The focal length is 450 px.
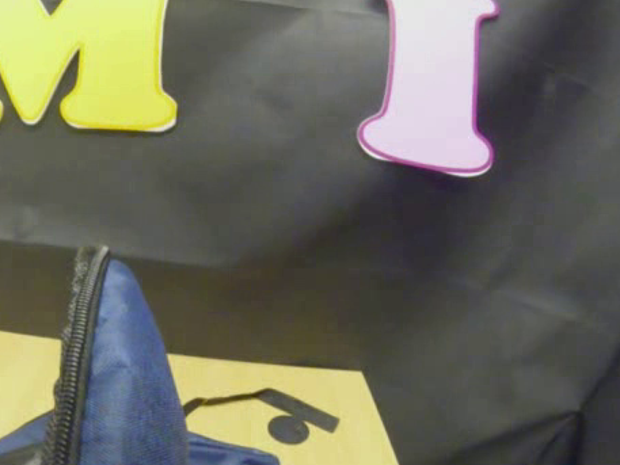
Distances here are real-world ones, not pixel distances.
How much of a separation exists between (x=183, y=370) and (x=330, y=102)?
49.0 centimetres

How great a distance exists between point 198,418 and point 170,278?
0.23m

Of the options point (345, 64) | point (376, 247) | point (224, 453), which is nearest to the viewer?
point (224, 453)

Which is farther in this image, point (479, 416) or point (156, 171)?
point (479, 416)

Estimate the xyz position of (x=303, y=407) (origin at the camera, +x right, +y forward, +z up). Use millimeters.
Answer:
(-1, 615, -287)

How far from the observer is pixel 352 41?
526 mm

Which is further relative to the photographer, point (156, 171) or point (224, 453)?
point (156, 171)

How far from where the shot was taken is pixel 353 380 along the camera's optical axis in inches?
28.61

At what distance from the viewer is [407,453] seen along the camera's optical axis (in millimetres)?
782

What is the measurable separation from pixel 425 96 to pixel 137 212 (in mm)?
420

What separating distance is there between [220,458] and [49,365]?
0.34 m

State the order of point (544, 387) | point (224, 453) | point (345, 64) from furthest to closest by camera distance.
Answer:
point (544, 387) → point (345, 64) → point (224, 453)

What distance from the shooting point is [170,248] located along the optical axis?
1.942 ft

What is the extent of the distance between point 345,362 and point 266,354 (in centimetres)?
13.4

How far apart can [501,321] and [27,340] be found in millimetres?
785

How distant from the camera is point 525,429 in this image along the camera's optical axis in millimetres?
771

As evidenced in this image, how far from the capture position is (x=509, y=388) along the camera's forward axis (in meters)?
0.74

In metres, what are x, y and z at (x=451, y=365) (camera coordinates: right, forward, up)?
(0.254, 0.717, -0.236)

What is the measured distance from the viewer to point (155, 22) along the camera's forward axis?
1.637 feet

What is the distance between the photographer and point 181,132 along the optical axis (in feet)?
1.80

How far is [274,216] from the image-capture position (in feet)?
1.96

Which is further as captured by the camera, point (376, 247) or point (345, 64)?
point (376, 247)

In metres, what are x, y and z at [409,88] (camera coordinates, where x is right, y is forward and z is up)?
(0.137, 0.549, 0.214)
